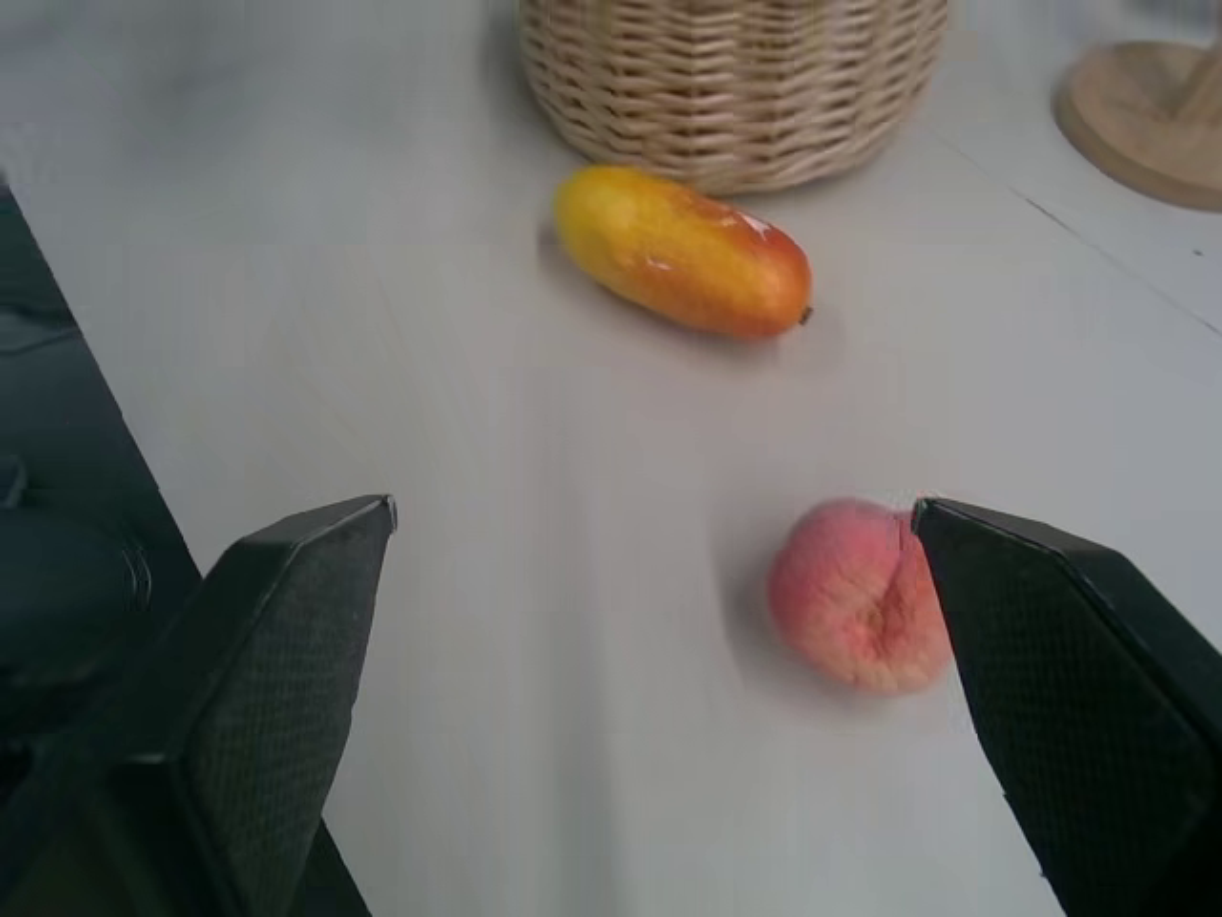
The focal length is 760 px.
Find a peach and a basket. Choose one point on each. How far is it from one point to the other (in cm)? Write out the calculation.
Peach: pixel (860, 595), depth ≈ 21.2 cm
Basket: pixel (737, 85), depth ≈ 30.2 cm
Offset across the image ≈ 19.0 cm
Depth offset = 30.2 − 21.2 = 9.0 cm
Distance = √(offset across the image² + depth offset²) = √(19.0² + 9.0²) = 21.0 cm
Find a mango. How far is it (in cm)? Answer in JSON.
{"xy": [682, 251], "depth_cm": 27.7}
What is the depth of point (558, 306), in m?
0.33
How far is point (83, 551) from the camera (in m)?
0.45
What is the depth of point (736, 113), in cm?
31.3
